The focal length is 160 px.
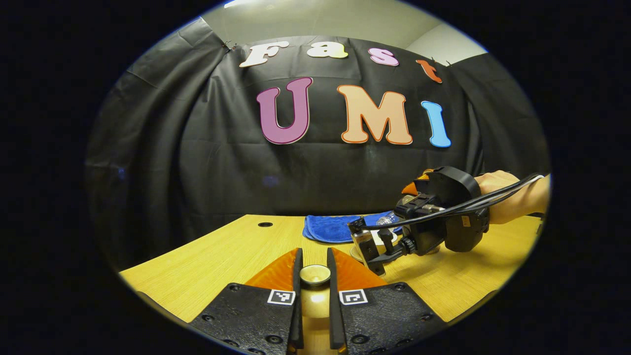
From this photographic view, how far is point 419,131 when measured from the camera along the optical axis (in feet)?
1.95

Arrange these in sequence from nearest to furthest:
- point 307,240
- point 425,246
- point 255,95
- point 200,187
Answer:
point 425,246 < point 307,240 < point 200,187 < point 255,95

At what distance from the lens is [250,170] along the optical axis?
24.23 inches

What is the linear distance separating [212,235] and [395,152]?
2.488 ft

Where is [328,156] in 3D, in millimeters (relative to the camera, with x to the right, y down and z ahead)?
(55, -115, 612)

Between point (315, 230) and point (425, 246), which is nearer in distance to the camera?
point (425, 246)

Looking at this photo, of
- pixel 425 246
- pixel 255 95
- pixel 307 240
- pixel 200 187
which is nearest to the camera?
pixel 425 246

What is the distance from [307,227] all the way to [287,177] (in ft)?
0.87

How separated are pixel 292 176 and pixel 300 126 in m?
0.23

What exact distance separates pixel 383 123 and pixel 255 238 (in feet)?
2.24

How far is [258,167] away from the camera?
2.020 ft

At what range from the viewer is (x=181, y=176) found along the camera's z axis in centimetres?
48.7

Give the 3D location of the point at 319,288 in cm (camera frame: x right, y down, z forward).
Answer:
(0.3, 8.6, 8.9)

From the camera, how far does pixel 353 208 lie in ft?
2.07

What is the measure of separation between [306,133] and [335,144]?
12.5cm

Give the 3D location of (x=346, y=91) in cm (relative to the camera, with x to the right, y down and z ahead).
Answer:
(14.2, -45.5, 58.0)

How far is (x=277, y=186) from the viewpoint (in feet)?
2.04

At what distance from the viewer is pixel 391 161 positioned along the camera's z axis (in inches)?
23.94

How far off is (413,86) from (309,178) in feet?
2.71

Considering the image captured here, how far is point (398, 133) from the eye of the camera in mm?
595

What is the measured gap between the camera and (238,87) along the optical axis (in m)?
0.59

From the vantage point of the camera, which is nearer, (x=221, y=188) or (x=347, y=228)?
(x=347, y=228)

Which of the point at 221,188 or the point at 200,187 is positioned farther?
the point at 221,188
